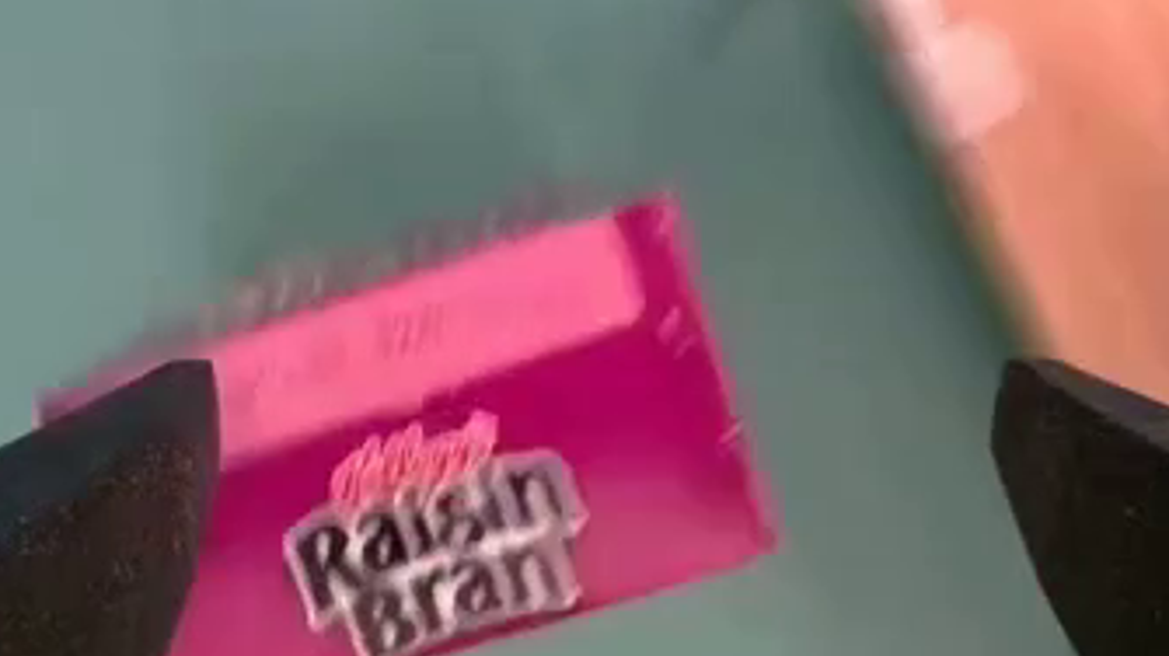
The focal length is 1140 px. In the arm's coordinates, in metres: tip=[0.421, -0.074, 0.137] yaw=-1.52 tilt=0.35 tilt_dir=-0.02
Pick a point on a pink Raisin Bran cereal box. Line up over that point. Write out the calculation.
Pink Raisin Bran cereal box: pixel (490, 476)
Where the gripper would land: (624, 403)
Offset right in the image ≈ -0.014 m
Offset up in the image ≈ -0.007 m
Image right, in the arm's axes = (cos(yaw), sin(yaw)) = (cos(-1.52), sin(-1.52)) = (0.051, -0.999)
Image up, in the arm's axes = (-sin(yaw), cos(yaw)) = (0.999, 0.051)
Move = offset right * image right + offset up * image up = -0.014 * (0.051, -0.999) + (-0.007) * (0.999, 0.051) = (-0.008, 0.014) m
New position = tip + move = (0.421, -0.074) + (-0.008, 0.014) = (0.413, -0.060) m
Length of the move = sqrt((-0.008)^2 + 0.014^2) = 0.016 m
Lined up before the move (within 0.02 m)? 0.016 < 0.02, so yes
